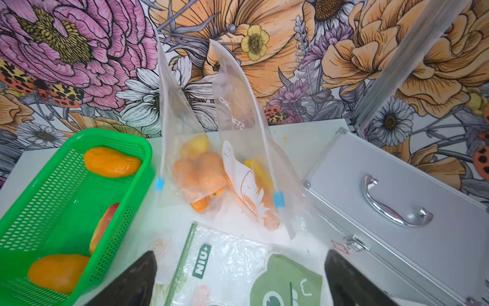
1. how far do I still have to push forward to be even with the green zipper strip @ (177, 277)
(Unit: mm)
171
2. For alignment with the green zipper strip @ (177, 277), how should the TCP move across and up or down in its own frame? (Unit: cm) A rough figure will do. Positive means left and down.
[14, 31]
